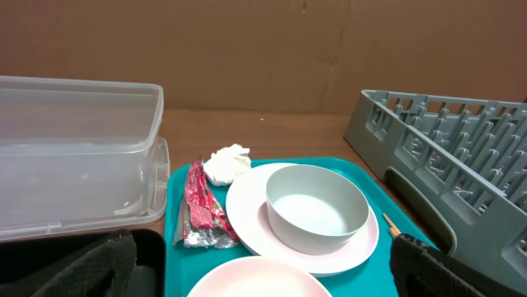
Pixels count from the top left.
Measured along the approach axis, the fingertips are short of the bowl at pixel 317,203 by twenty-two centimetres.
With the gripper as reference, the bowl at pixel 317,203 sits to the right.
